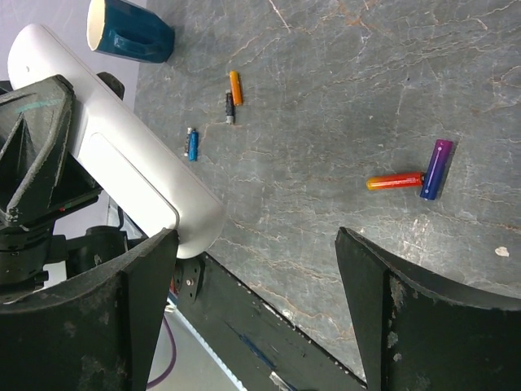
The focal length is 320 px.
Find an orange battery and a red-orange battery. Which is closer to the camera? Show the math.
Orange battery: at (234, 75), depth ~ 39.0 cm
Red-orange battery: at (408, 179), depth ~ 23.6 cm
Depths: 23.6 < 39.0
Closer: red-orange battery
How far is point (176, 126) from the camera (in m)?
0.510
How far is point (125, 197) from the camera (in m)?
0.154
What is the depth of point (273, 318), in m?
0.352
